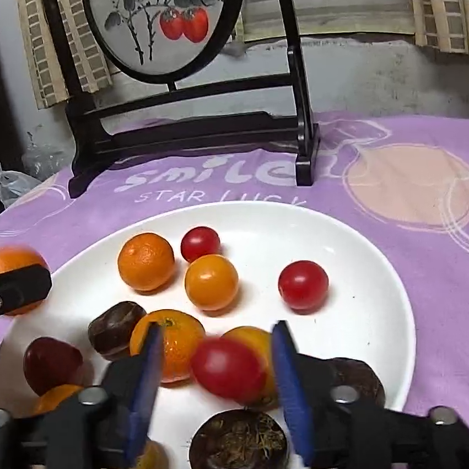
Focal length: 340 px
Am I right that the orange at (x=146, y=262) is wider than 8.6cm? (yes/no)
Answer: No
The orange at (x=146, y=262) or the white plate at (x=367, y=322), farther from camera? Tell me briefly.
Answer: Farther: the orange
How far from the black stand at (x=195, y=135) is the white plate at (x=367, y=322)? Roughly is fine. Tell me briefly.
Answer: The distance is about 35cm.
How far away from the viewer does the black stand at (x=195, y=135) sit? Roughly is fine. Tell me briefly.
Answer: Its depth is about 45cm.
